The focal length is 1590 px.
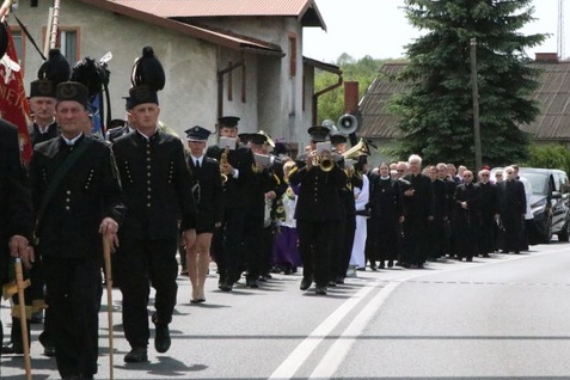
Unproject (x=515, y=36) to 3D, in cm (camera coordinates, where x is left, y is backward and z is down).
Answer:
(-868, -5993, -578)

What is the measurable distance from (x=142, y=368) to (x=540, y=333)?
4409 millimetres

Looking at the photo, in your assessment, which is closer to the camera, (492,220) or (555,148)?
(492,220)

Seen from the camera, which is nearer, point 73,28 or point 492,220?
point 492,220

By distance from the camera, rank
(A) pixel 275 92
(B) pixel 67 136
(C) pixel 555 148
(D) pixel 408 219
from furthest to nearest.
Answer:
(C) pixel 555 148, (A) pixel 275 92, (D) pixel 408 219, (B) pixel 67 136

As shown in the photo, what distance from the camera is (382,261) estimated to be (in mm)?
28661

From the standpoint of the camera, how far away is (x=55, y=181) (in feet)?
33.1

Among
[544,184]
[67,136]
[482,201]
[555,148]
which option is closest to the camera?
[67,136]

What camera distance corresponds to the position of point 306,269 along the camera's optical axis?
19.5m

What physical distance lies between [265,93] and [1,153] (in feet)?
146

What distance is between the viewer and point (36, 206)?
33.4 feet

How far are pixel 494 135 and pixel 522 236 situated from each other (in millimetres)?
21374

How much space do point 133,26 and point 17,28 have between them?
338cm

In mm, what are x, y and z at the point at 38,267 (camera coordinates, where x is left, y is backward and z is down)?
(1746, -11319, 547)

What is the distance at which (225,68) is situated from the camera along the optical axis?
47402 mm

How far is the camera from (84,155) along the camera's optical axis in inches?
397

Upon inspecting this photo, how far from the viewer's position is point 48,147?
10257 mm

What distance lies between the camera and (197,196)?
17.7m

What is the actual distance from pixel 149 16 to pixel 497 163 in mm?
18122

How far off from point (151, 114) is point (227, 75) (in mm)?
36383

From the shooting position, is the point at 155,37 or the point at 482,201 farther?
the point at 155,37

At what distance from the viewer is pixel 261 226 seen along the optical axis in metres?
20.2

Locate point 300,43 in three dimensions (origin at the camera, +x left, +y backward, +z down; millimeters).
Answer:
(-531, -54384, -5000)
